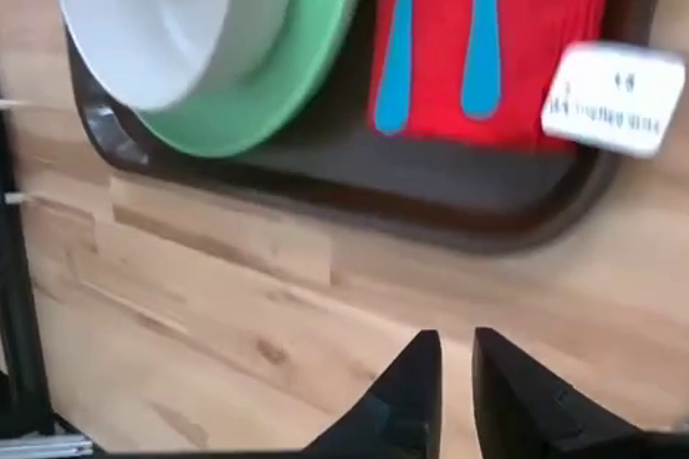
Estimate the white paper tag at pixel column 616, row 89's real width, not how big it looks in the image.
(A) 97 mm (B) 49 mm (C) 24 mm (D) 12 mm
B

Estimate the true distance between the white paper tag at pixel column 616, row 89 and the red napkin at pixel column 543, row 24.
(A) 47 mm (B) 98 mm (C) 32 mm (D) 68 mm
A

